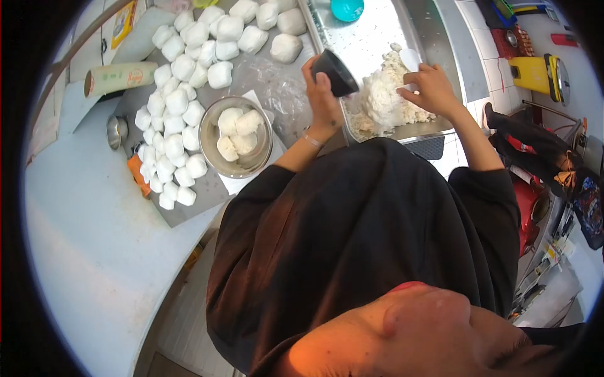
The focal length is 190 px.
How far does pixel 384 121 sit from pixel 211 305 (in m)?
0.424

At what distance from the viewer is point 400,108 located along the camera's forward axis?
1.537 feet

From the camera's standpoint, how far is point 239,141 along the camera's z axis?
1.702 feet

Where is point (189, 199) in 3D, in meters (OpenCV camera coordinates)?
(-0.527, 0.048, 0.625)

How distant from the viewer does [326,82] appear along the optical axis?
0.249 metres

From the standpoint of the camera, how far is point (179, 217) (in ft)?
2.273

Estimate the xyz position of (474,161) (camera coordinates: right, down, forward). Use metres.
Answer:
(0.278, -0.048, 0.274)

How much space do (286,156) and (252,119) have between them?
20.3 centimetres

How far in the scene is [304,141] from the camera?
0.335 m

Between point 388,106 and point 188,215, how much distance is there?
838mm

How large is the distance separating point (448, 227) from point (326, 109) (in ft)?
0.780

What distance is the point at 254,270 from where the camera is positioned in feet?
0.599

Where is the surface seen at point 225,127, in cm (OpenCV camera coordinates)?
(-27.6, -17.0, 47.8)

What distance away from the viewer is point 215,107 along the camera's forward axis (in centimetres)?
45.7

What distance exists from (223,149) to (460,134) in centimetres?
58.1

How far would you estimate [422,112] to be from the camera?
449 millimetres

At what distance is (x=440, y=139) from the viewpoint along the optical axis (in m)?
0.841
